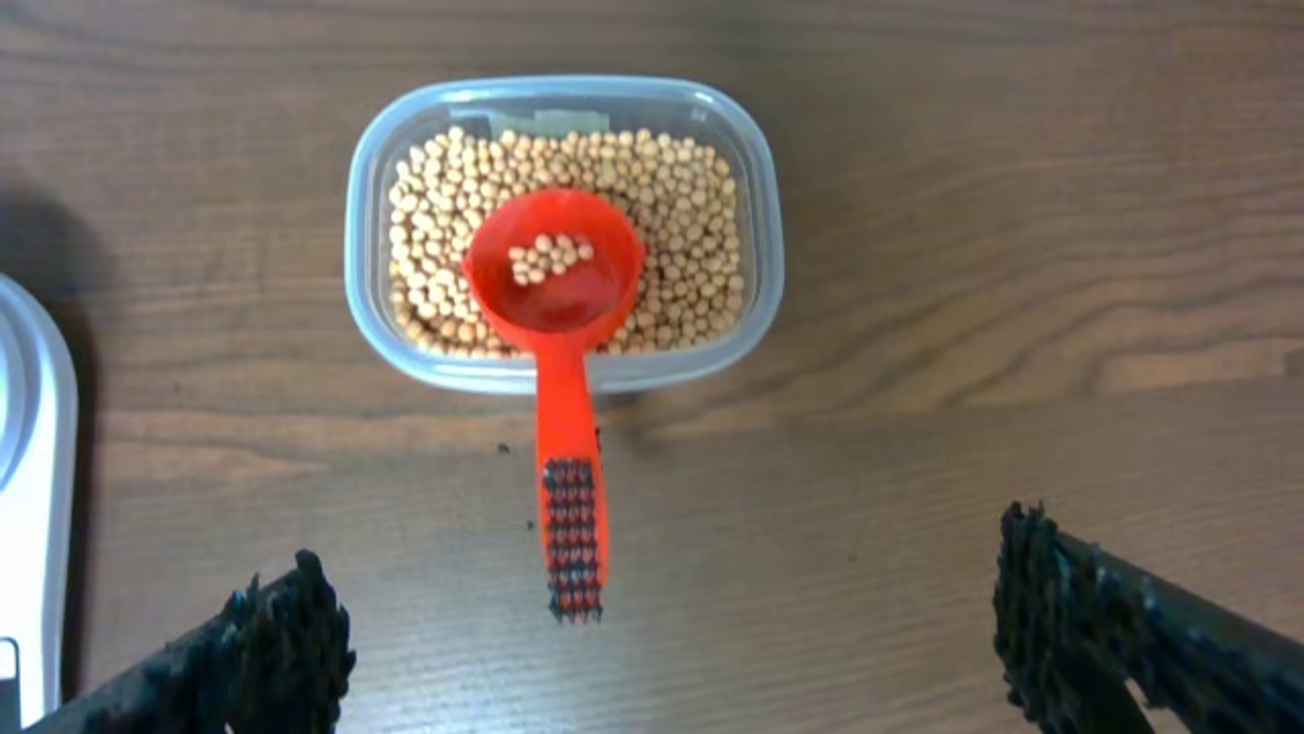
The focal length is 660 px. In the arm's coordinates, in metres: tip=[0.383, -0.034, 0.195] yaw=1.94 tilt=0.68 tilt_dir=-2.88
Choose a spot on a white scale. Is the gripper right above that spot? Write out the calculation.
White scale: pixel (37, 386)
Where the gripper would land: (614, 563)
Gap right in the picture ≈ -0.233 m
Gap up in the picture ≈ 0.063 m
Picture right, in the arm's axes = (cos(yaw), sin(yaw)) = (cos(1.94), sin(1.94)) = (-0.361, 0.933)
Picture up, in the arm's axes = (-sin(yaw), cos(yaw)) = (-0.933, -0.361)
Move = gap right × picture right + gap up × picture up = -0.233 × (-0.361, 0.933) + 0.063 × (-0.933, -0.361) = (0.025, -0.240) m
Goal = tip + move = (0.383, -0.034) + (0.025, -0.240) = (0.408, -0.274) m
Length of the move = √(0.025² + (-0.240)²) = 0.241 m
Lined up (within 0.02 m)? 0.241 ≥ 0.02, so no
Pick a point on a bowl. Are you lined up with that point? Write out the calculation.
Bowl: pixel (540, 105)
Where the gripper would land: (614, 563)
Gap right in the picture ≈ -0.033 m
Gap up in the picture ≈ 0.170 m
Picture right, in the arm's axes = (cos(yaw), sin(yaw)) = (cos(1.94), sin(1.94)) = (-0.361, 0.933)
Picture up, in the arm's axes = (-sin(yaw), cos(yaw)) = (-0.933, -0.361)
Move = gap right × picture right + gap up × picture up = -0.033 × (-0.361, 0.933) + 0.170 × (-0.933, -0.361) = (-0.147, -0.092) m
Goal = tip + move = (0.383, -0.034) + (-0.147, -0.092) = (0.236, -0.126) m
Length of the move = √((-0.147)² + (-0.092)²) = 0.173 m
Lined up (within 0.02 m)? 0.173 ≥ 0.02, so no
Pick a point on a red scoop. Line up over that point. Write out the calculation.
Red scoop: pixel (563, 315)
Where the gripper would land: (614, 563)
Gap right in the picture ≈ -0.021 m
Gap up in the picture ≈ 0.090 m
Picture right, in the arm's axes = (cos(yaw), sin(yaw)) = (cos(1.94), sin(1.94)) = (-0.361, 0.933)
Picture up, in the arm's axes = (-sin(yaw), cos(yaw)) = (-0.933, -0.361)
Move = gap right × picture right + gap up × picture up = -0.021 × (-0.361, 0.933) + 0.090 × (-0.933, -0.361) = (-0.076, -0.052) m
Goal = tip + move = (0.383, -0.034) + (-0.076, -0.052) = (0.307, -0.086) m
Length of the move = √((-0.076)² + (-0.052)²) = 0.092 m
Lined up already (within 0.02 m)? 0.092 ≥ 0.02, so no
